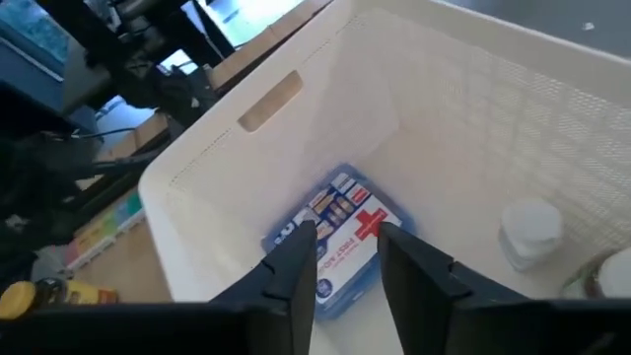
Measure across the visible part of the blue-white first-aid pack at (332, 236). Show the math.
True size ≈ 13.4 cm
Edge pixels: (300, 204), (377, 280)
Size in pixels = √((377 − 300)² + (280 − 204)²) = 108 px
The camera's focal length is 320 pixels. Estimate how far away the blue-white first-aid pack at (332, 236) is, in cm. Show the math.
Depth = focal length × true size ÷ size in pixels = 320 × 13.4 ÷ 108 = 39.7 cm
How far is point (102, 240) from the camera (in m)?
0.630
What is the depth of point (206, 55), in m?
0.934
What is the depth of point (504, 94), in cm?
25.8
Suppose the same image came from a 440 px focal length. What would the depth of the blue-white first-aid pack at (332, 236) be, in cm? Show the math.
Depth = focal length × true size ÷ size in pixels = 440 × 13.4 ÷ 108 = 54.6 cm
